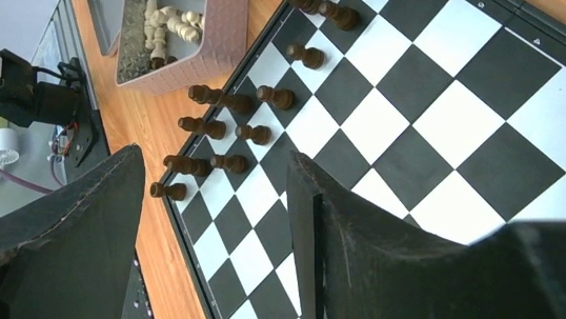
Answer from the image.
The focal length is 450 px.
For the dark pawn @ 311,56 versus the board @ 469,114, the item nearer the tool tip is the board.
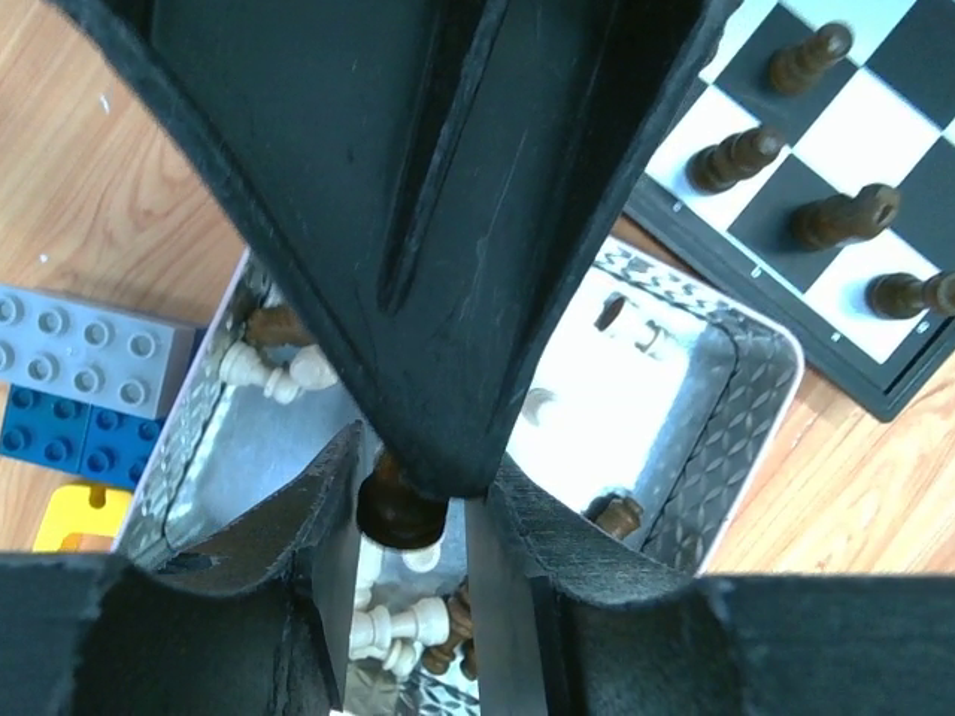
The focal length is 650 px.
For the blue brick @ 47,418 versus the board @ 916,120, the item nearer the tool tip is the blue brick.
